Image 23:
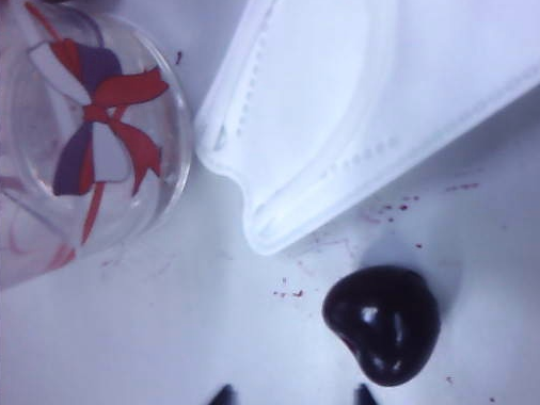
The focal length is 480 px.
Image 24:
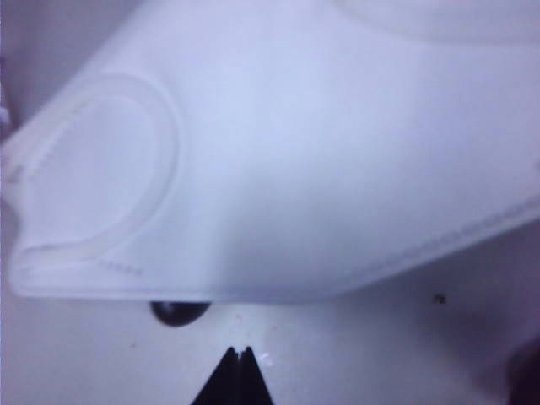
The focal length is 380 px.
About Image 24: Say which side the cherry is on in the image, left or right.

left

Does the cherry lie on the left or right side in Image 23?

right

